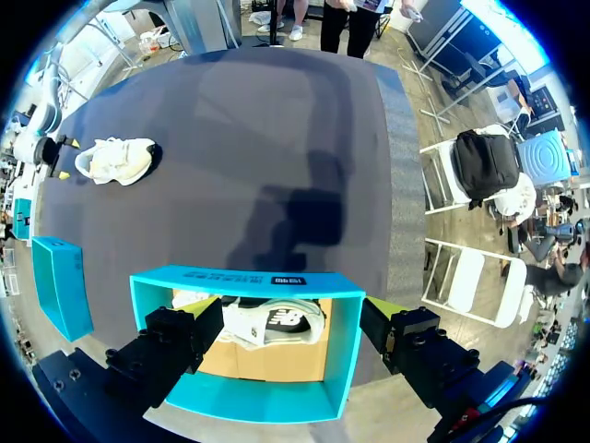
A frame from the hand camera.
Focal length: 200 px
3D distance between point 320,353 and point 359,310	22 cm.
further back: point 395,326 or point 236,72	Point 236,72.
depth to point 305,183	40 cm.
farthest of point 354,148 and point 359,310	Point 354,148.
